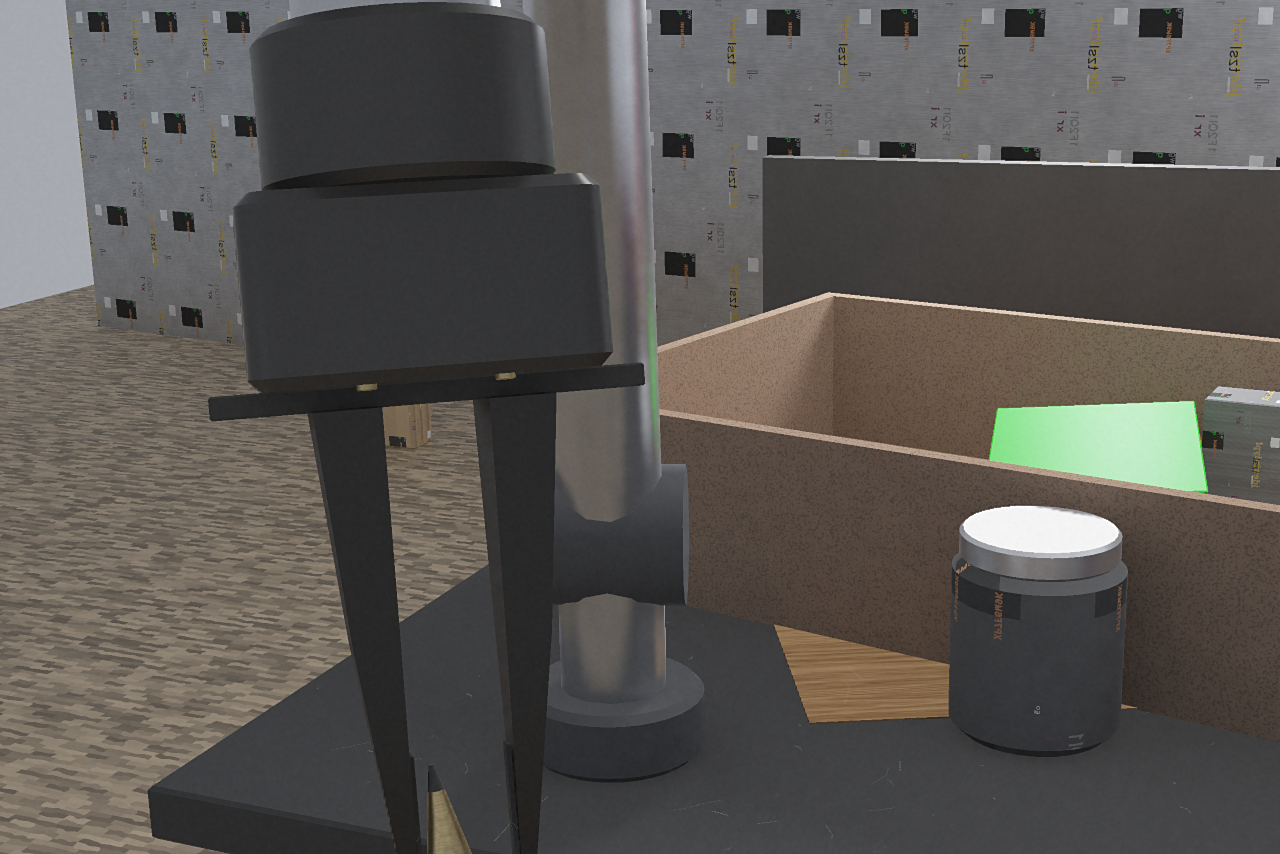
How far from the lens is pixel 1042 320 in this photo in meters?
1.34

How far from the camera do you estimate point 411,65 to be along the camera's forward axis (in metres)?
0.42

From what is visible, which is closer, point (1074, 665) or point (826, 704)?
point (1074, 665)

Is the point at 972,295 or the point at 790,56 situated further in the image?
the point at 790,56

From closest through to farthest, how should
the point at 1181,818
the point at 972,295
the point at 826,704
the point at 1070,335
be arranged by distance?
the point at 1181,818, the point at 826,704, the point at 1070,335, the point at 972,295

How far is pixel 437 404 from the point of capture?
4.80 metres

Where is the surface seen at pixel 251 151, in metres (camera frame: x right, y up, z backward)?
(-1.174, 0.833, -5.390)

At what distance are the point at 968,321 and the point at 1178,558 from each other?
49.5cm

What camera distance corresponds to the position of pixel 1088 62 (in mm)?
3935

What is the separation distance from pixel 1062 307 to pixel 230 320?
14.305 feet

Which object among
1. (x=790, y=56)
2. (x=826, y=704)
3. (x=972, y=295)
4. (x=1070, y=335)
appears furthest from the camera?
(x=790, y=56)

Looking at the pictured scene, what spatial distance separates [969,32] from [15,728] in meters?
2.55

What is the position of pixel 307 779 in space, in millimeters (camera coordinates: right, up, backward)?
(-164, -174, -881)

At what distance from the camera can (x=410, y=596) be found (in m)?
3.35

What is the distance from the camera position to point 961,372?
4.570 feet

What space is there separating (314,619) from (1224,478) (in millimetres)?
2292

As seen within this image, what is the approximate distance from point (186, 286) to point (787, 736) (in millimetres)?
5037

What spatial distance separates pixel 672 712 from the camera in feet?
2.85

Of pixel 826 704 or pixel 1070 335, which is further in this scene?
pixel 1070 335

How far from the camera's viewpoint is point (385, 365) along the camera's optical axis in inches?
16.80

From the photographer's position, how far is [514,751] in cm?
45.7

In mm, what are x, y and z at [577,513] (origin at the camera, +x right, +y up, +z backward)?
(-30, -41, -851)

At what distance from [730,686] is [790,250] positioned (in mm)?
759
